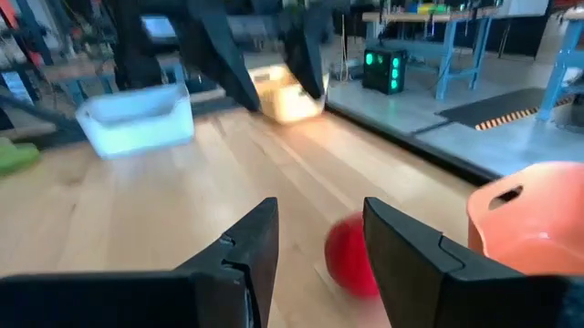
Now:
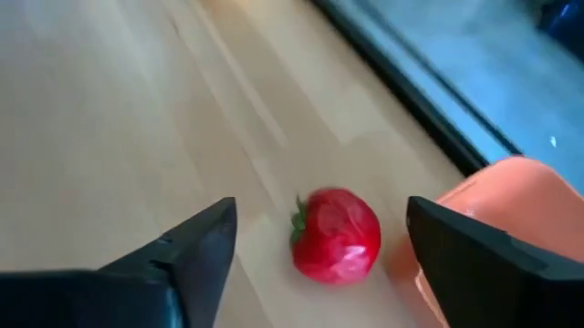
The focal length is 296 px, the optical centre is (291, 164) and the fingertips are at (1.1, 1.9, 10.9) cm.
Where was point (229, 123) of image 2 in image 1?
[304, 195]
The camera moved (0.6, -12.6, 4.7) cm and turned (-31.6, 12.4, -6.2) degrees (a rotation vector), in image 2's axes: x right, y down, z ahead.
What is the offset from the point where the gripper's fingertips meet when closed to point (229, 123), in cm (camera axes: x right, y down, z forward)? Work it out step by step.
Match in image 1: (304, 195)
Lens distortion: small
Corrected for the turn = (304, 195) rotated by (31.6, -12.4, 6.2) degrees = (242, 18)
Shift in y = 18 - 123 = -105 px
Pixels from centre = 18 - 164 = -146 px
Depth = (focal length × move down - pixels from centre × move ahead) / shift = (296 × (-12.6) - (-146) × 4.7) / (-105) = (-3729.6 - (-686.2)) / (-105) = -3043.4 / (-105) = 29.0 cm
Right of the camera = (x - centre x) × depth / focal length = (229 - 291) × 29.0 / 296 = -6.1 cm
Down from the camera = (y - centre y) × depth / focal length = (123 - 164) × 29.0 / 296 = -4.0 cm
Offset = (right, down, depth) - fingertips = (-6.1, -4.0, 29.0) - (1.1, 1.9, 10.9) = (-7.2, -5.9, 18.1) cm
Would closing now pinch that exact spot? no
